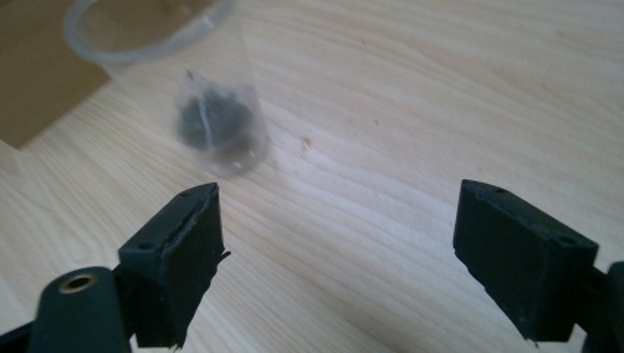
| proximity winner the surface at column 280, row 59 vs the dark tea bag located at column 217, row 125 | the dark tea bag located at column 217, row 125 |
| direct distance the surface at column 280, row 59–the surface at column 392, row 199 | 14 centimetres |
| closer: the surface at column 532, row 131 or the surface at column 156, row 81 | the surface at column 156, row 81 |
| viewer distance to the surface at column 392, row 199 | 17 centimetres |
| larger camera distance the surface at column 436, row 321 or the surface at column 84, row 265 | the surface at column 84, row 265 |
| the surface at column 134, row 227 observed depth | 18 centimetres |
